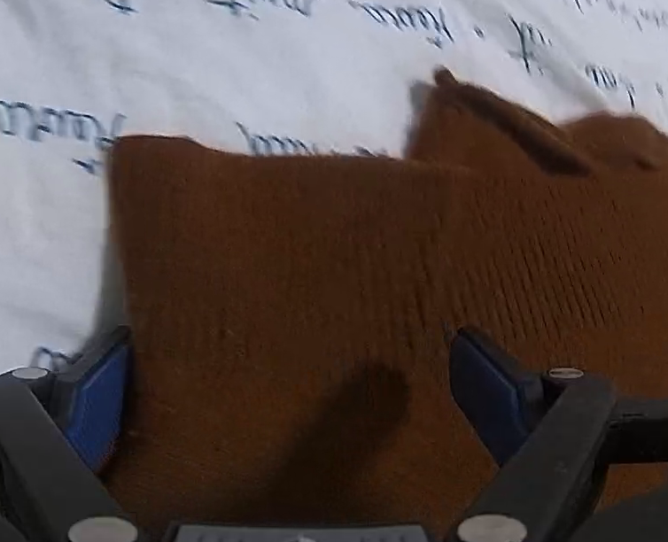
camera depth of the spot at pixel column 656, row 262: 23 cm
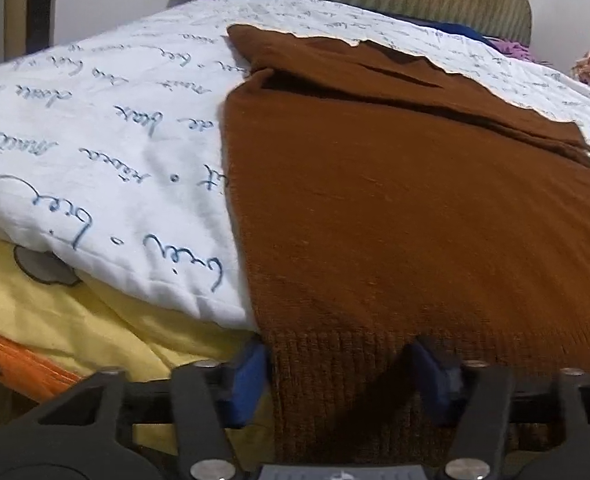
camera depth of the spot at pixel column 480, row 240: 21 cm
